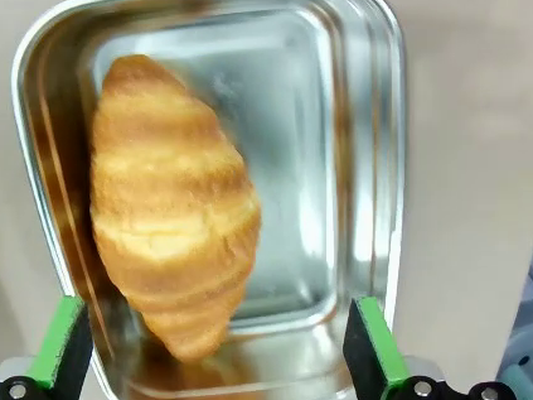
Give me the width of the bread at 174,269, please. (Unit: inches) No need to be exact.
Roughly 3 in.

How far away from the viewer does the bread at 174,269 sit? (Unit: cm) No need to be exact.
It's about 17 cm away.

